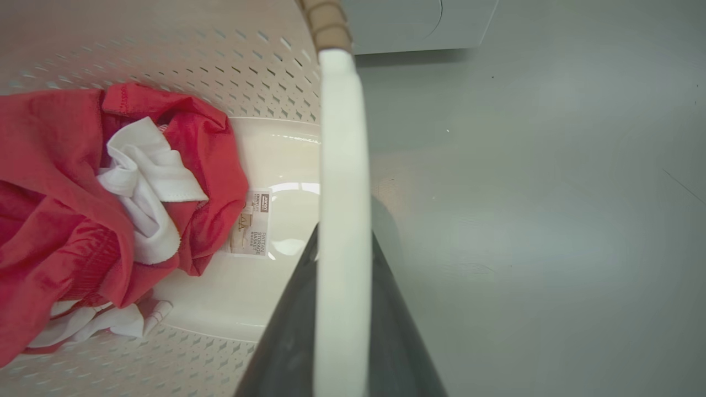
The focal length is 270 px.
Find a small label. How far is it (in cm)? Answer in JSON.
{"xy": [251, 223], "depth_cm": 21.9}
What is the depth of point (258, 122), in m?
0.22
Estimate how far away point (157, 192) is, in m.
0.17
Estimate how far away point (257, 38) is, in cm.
13.0
